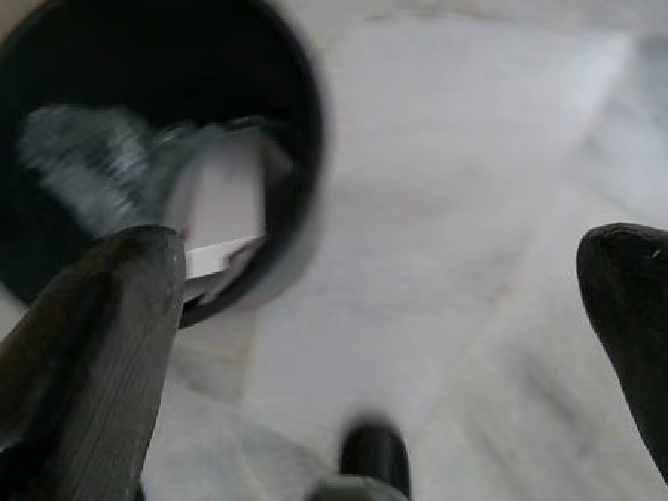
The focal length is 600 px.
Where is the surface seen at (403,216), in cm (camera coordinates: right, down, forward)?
(8.0, -4.1, 71.5)

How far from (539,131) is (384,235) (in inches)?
8.82

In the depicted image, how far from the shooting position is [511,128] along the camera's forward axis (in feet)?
2.382

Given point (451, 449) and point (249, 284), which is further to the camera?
point (451, 449)

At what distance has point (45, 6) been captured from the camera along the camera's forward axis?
45.6 cm

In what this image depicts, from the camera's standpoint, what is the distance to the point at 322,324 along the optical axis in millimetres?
702

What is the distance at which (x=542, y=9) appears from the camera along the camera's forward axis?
0.743 meters

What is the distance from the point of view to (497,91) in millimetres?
732

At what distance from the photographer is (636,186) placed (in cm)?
71.9

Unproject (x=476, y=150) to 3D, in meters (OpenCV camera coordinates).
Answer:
(0.168, -0.119, 0.723)

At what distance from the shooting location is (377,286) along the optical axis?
2.314 feet

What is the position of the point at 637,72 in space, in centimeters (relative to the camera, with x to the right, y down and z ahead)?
(36.2, -21.5, 73.1)

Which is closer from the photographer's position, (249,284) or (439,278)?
(249,284)

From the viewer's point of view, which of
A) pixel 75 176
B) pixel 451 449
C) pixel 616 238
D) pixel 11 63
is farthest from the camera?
pixel 451 449

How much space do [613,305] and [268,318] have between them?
2.061 ft

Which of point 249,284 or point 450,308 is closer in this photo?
point 249,284

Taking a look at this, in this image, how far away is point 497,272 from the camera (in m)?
0.705

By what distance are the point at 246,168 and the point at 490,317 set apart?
33.1 cm

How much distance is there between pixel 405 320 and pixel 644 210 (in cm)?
30.5

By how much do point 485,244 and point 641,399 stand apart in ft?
2.081

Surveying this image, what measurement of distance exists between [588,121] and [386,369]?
37.9 centimetres

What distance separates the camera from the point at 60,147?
539 millimetres

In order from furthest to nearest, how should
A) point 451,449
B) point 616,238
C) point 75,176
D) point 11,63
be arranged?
point 451,449 → point 75,176 → point 11,63 → point 616,238
